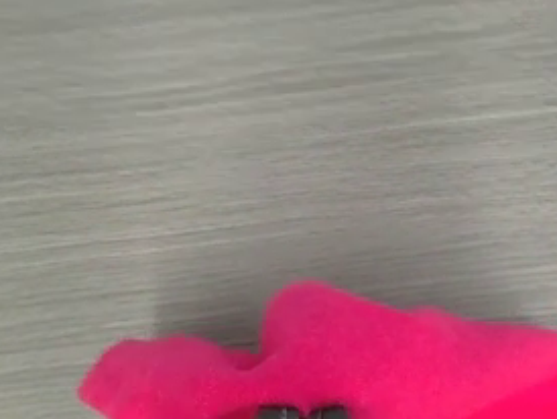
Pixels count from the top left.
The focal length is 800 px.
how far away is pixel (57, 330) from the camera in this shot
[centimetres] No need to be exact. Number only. 35
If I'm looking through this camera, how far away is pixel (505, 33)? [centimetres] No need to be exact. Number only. 37
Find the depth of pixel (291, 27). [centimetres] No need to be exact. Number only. 38
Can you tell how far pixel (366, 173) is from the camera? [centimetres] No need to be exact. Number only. 36
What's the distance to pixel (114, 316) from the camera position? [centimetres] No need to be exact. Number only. 35
